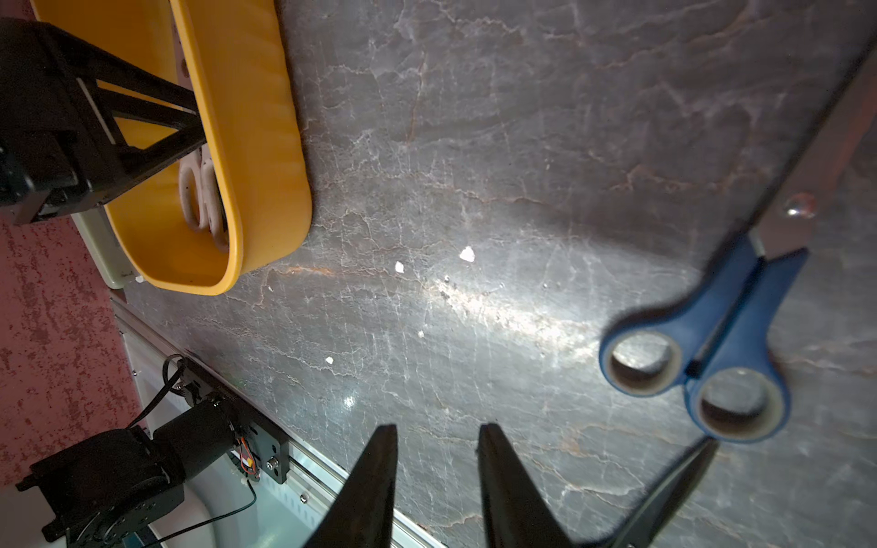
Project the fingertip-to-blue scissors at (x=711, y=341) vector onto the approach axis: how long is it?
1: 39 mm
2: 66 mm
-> 1
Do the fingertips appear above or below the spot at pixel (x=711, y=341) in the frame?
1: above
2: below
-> 2
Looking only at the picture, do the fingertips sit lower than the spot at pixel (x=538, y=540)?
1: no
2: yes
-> 1
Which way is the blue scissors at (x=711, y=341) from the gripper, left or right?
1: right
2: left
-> 1
